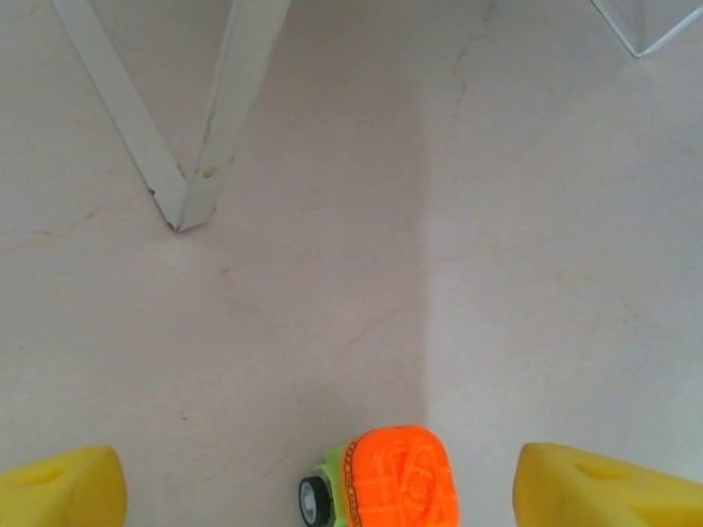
Operator: Who's farther from the camera here, the surface at (299, 201) or the surface at (481, 188)?
Robot: Looks like the surface at (481, 188).
Operator: Who's farther from the camera here, the orange-topped toy at (393, 502) or the surface at (246, 19)?
Robot: Looks like the orange-topped toy at (393, 502).
Operator: Who's farther from the camera here, the surface at (293, 402) or the surface at (406, 200)?
Robot: Looks like the surface at (406, 200).
Operator: What distance separates the surface at (143, 293) from the camera (inches)?
Robot: 6.3 in, roughly.
Operator: What's the depth to the surface at (111, 312) (inches)?
Robot: I'd say 6.1 in.
Operator: Now find how far the surface at (143, 293) is from the orange-topped toy at (393, 502). Measure in inches.
Robot: About 3.5 in apart.
